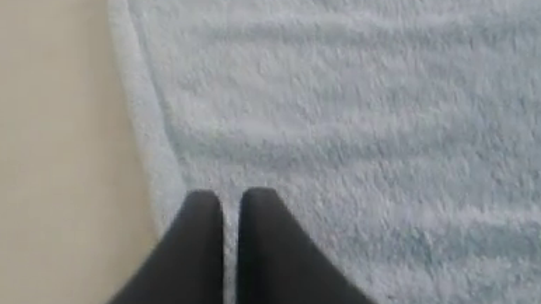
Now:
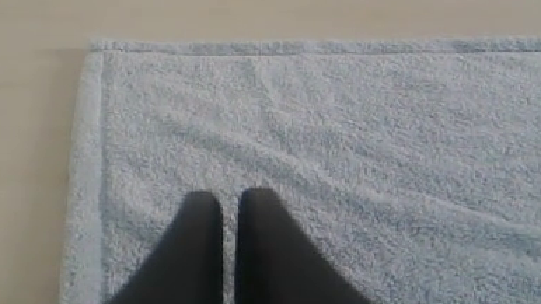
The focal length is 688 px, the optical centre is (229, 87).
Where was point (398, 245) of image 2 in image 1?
[477, 62]
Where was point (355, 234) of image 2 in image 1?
[428, 69]
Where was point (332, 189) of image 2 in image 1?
[391, 32]
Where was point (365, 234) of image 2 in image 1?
[438, 65]
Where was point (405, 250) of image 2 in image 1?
[486, 64]
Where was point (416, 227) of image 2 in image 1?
[491, 35]
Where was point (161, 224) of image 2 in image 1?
[230, 134]
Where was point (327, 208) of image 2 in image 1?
[391, 53]
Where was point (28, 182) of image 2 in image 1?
[96, 141]
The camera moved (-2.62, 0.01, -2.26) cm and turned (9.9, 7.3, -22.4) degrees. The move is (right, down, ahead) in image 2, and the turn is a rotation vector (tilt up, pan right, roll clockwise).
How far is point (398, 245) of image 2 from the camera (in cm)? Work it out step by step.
Match in image 1: (477, 62)
Lens distortion: small
Corrected for the turn = (477, 62) rotated by (-9.9, -7.3, 22.4) degrees = (356, 256)
Shift in x = 356 - 398 = -42 px
Pixels from centre = 356 - 229 = 127 px
Depth = (focal length · move right - pixels from centre · move ahead) / shift = (688 · (-2.62) - 127 · (-2.26)) / (-42) = (-1802.56 - (-287.02)) / (-42) = -1515.54 / (-42) = 36.1 cm
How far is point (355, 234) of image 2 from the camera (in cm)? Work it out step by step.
Match in image 1: (428, 69)
Lens distortion: small
Corrected for the turn = (428, 69) rotated by (-9.9, -7.3, 22.4) degrees = (310, 245)
Shift in x = 310 - 355 = -45 px
Pixels from centre = 310 - 229 = 81 px
Depth = (focal length · move right - pixels from centre · move ahead) / shift = (688 · (-2.62) - 81 · (-2.26)) / (-45) = (-1802.56 - (-183.06)) / (-45) = -1619.5 / (-45) = 36.0 cm
